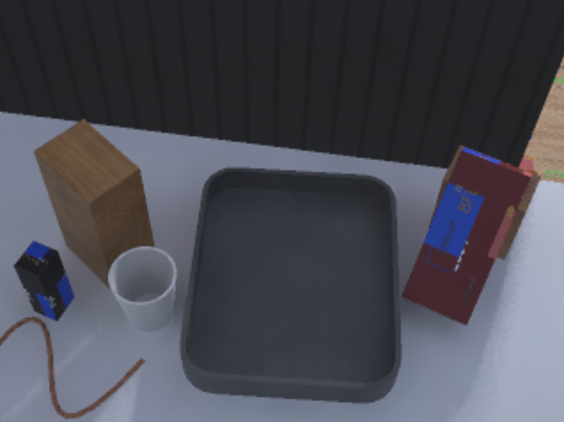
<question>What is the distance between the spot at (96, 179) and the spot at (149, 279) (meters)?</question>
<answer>0.160 m</answer>
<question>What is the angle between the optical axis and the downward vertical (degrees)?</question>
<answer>36°</answer>
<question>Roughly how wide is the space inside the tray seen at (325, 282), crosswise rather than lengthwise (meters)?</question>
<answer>0.227 m</answer>
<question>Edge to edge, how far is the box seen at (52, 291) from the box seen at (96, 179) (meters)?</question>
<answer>0.036 m</answer>
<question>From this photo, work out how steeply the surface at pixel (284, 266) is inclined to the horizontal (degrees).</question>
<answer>0°</answer>
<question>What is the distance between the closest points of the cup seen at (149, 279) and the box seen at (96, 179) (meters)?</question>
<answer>0.010 m</answer>
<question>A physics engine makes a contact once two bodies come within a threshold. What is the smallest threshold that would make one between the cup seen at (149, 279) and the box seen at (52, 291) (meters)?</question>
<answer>0.056 m</answer>
